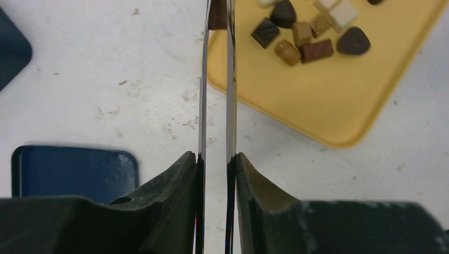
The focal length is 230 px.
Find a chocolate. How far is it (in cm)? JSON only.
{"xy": [266, 33], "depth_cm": 26.6}
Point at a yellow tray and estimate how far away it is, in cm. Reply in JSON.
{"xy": [324, 95], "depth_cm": 28.1}
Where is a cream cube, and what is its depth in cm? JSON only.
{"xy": [343, 13], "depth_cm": 25.5}
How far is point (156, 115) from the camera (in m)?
0.31
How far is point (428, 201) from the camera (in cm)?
28.5
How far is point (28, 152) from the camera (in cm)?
32.9
